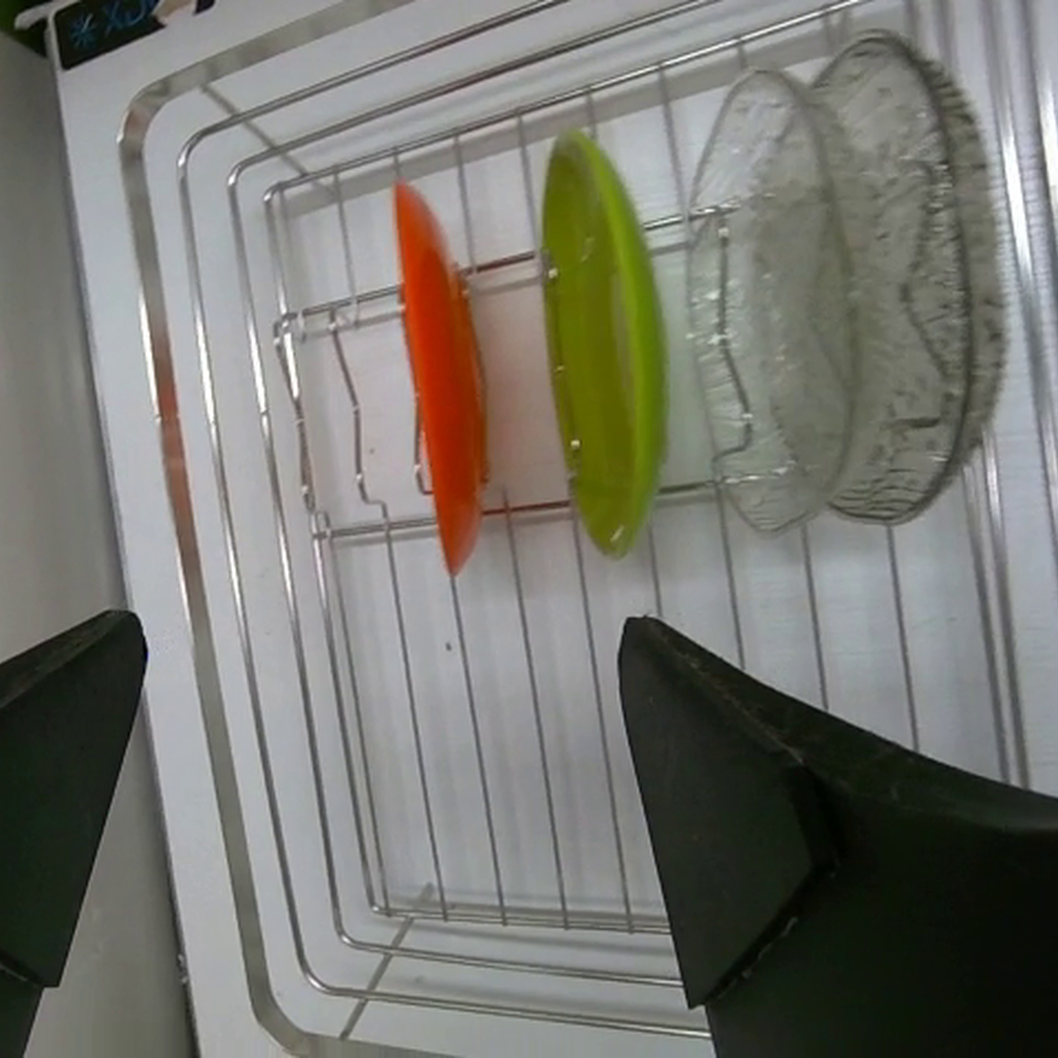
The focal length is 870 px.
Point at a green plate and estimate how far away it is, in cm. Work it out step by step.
Pixel: (602, 468)
Opposite edges: (587, 138), (626, 550)
Size in the image = sqrt((626 - 587)^2 + (550 - 138)^2) = 414 px
True size: about 13.0 cm
Distance = focal length * true size / size in the image = 870 * 13.0 / 414 = 27.3 cm
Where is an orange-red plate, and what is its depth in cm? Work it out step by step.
Pixel: (435, 298)
Opposite edges: (417, 192), (473, 547)
Size in the image = sqrt((473 - 417)^2 + (547 - 192)^2) = 359 px
True size: about 12.5 cm
Distance = focal length * true size / size in the image = 870 * 12.5 / 359 = 30.3 cm
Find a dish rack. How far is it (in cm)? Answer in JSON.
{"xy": [439, 849], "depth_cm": 44.0}
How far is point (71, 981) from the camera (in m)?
0.486
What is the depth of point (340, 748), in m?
0.457
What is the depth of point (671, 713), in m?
0.119
